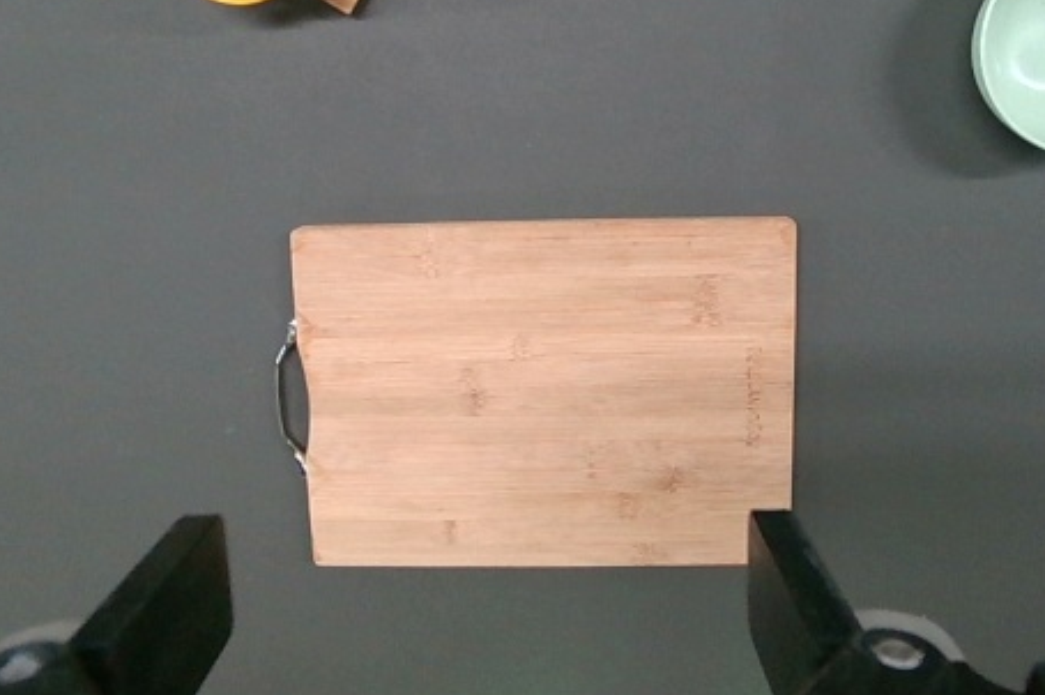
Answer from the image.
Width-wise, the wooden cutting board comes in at 324 millimeters.
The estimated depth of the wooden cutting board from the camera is 598 millimeters.
